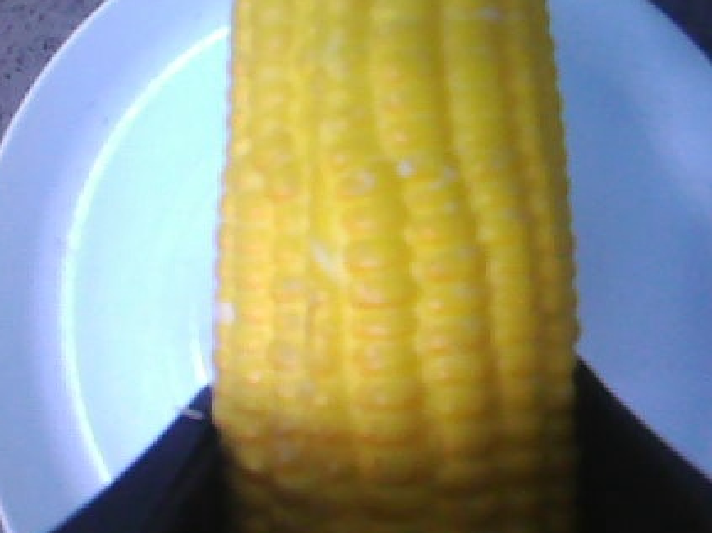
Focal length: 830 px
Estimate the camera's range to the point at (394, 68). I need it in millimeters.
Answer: Around 89mm.
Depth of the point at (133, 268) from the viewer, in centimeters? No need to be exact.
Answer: Around 21cm.
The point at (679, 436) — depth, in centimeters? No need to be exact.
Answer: Around 17cm.
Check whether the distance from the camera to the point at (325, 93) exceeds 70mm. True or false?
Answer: True.
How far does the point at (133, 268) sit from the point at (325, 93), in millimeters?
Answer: Around 130mm.
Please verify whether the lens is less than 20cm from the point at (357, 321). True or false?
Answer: True.
